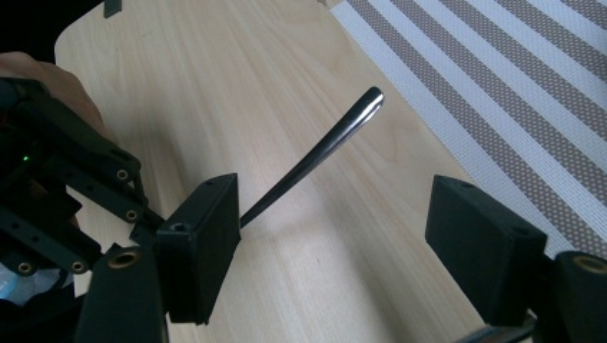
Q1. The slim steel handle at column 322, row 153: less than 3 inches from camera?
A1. no

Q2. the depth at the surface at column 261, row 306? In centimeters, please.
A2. 18

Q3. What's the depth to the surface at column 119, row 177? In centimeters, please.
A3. 16

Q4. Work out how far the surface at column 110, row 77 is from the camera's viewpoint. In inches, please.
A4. 12

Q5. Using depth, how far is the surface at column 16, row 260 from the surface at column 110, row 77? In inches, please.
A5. 8

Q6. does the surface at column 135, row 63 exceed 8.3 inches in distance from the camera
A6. yes

